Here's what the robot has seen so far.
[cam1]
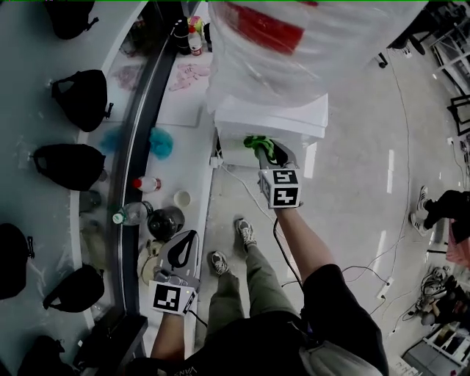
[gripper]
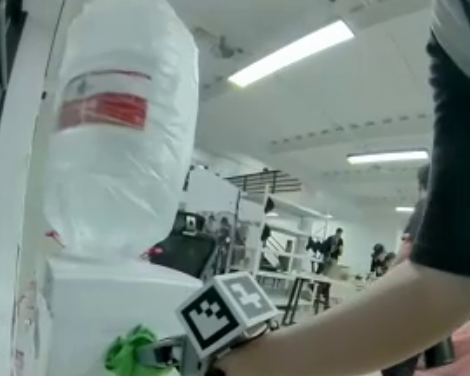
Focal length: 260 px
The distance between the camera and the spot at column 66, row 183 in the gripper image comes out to 0.34 m.
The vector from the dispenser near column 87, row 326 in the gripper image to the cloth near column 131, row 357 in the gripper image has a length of 0.08 m.
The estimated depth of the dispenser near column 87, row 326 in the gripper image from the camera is 0.28 m.
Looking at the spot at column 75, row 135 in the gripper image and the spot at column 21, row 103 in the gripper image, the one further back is the spot at column 21, row 103 in the gripper image.
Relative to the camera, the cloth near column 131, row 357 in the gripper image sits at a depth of 0.30 m.
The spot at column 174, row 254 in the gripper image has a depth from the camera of 1.80 m.
